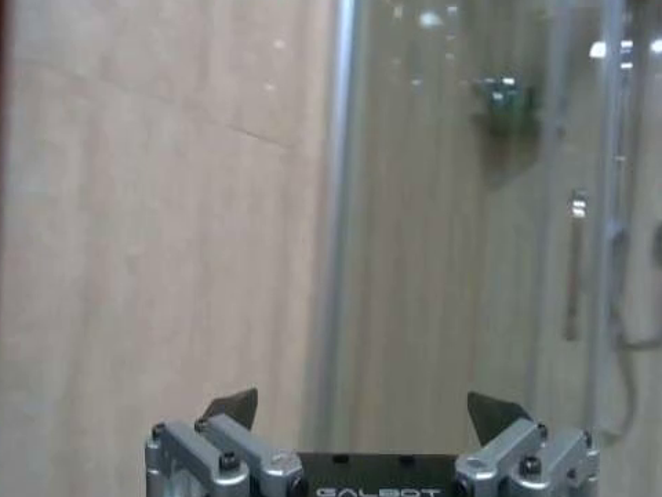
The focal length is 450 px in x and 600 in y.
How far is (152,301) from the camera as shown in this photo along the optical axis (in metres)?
0.562

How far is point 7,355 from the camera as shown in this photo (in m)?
0.450

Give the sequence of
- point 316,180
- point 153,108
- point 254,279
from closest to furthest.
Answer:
point 153,108
point 254,279
point 316,180

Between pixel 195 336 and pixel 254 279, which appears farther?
pixel 254 279

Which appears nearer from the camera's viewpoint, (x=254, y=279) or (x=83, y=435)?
(x=83, y=435)

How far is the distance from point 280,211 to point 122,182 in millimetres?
255

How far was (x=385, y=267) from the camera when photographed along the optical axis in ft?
2.610

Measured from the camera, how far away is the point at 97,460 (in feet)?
1.694

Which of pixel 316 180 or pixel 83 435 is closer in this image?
pixel 83 435

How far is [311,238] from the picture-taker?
0.781 metres

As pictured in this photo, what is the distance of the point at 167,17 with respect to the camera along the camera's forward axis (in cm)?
57.1

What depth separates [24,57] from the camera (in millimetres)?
455

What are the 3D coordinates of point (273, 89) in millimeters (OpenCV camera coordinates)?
(-89, -187, 711)

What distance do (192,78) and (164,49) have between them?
1.71 inches

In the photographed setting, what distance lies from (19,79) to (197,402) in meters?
0.350

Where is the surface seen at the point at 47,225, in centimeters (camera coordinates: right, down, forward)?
(-29.4, -1.8, 47.3)

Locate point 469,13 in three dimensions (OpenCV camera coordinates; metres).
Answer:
(0.231, -0.294, 0.747)

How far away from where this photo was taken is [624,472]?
113.7cm

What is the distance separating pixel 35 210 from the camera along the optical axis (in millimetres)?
464

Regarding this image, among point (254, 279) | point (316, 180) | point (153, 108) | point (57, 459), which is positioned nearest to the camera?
point (57, 459)

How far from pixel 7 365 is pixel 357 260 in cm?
52.1

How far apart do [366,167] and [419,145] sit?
0.103 m

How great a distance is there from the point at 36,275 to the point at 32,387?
0.283 ft
